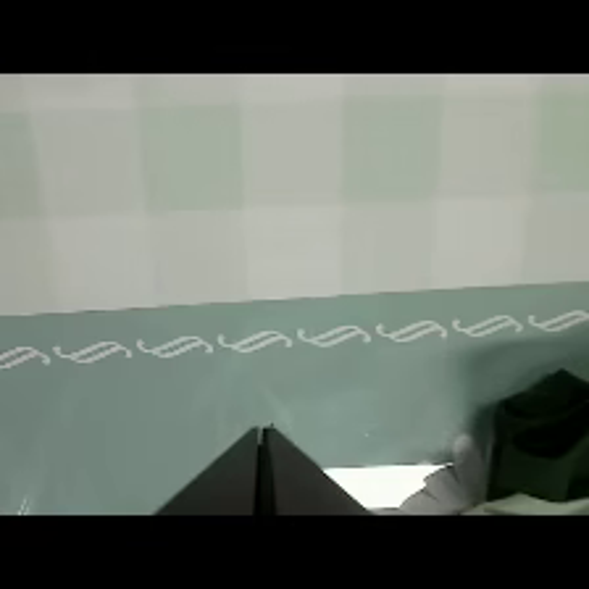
(1) Quick check: how far is the point at (224, 203) from the point at (138, 285), in centimeters? Roughly is fine.
Solution: approximately 5cm
(2) Quick check: how far is the point at (372, 456) from the point at (474, 343), in centimeters? Roughly is fine.
Solution: approximately 8cm
(3) Quick check: how far is the point at (114, 117) from the point at (93, 464), in centimeters? Roughly is fine.
Solution: approximately 17cm
(4) Which one is deeper in the image, the point at (93, 464) or the point at (195, 138)?
Solution: the point at (93, 464)
(5) camera-to-point at (372, 456) minus camera-to-point at (224, 203), in centimeters? Roughly is fine.
Solution: approximately 5cm
(6) the depth at the point at (138, 285), in centimeters? Roughly is fine.
Solution: approximately 27cm
